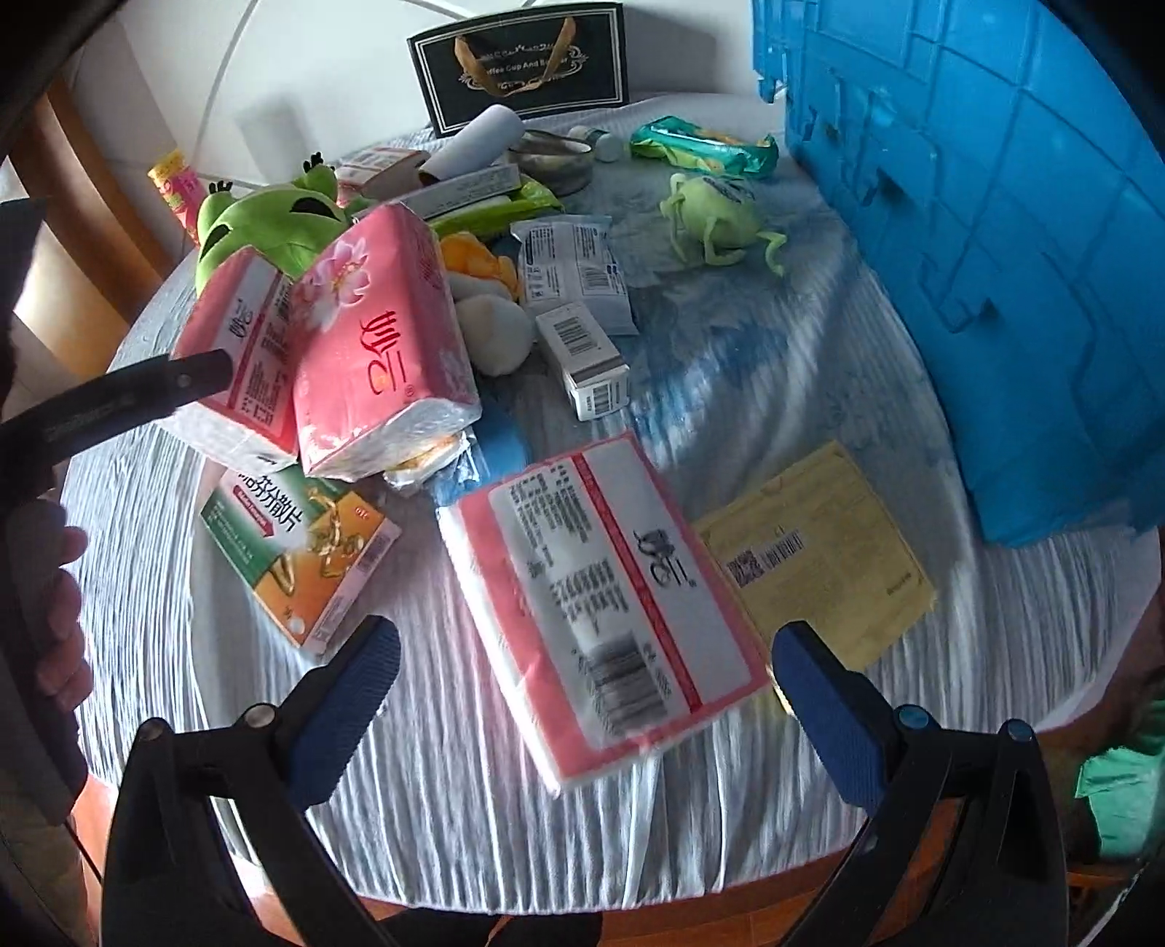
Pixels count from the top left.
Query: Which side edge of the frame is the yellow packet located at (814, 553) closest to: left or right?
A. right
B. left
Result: A
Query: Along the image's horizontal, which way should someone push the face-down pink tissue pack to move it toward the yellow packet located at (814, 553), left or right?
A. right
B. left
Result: A
